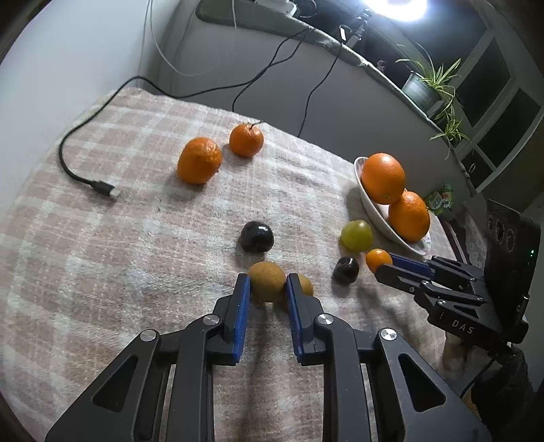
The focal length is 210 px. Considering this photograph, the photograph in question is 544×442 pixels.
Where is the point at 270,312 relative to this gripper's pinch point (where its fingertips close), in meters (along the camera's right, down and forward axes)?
(0.002, 0.024, 0.005)

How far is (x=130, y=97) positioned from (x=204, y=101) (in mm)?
311

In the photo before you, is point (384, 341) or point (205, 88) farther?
point (205, 88)

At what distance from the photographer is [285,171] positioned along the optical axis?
234 millimetres

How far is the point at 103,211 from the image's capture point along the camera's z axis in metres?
0.12

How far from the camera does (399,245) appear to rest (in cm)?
26.2

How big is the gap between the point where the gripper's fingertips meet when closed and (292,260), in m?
0.05

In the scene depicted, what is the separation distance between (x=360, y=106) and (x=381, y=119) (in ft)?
0.30

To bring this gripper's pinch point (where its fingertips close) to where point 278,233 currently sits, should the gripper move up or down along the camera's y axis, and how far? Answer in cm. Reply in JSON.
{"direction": "up", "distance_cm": 2.8}

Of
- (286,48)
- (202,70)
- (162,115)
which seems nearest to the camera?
(162,115)

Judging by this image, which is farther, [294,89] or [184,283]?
[294,89]

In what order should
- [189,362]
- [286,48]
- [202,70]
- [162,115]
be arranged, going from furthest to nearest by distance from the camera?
[202,70], [286,48], [162,115], [189,362]

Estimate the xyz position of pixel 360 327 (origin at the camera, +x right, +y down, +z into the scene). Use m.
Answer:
(0.082, 0.090, 0.157)

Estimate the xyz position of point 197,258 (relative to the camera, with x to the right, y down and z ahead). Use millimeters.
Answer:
(-47, 21, 133)

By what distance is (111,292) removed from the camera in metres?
0.09

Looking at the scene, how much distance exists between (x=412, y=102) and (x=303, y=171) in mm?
566

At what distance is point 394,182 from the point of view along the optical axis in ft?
0.74

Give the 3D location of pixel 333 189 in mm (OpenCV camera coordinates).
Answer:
(86, -48, 263)

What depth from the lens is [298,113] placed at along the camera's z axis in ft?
1.70

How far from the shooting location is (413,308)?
0.20m

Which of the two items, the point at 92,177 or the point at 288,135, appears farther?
the point at 288,135

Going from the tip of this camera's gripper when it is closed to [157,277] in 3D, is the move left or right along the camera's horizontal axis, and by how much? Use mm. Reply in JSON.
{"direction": "left", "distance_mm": 67}

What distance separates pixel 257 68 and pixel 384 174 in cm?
40.2

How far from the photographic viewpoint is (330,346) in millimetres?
66

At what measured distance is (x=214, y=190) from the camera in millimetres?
176

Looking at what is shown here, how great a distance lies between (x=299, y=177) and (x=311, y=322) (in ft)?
0.61

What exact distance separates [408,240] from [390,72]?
50.39 inches
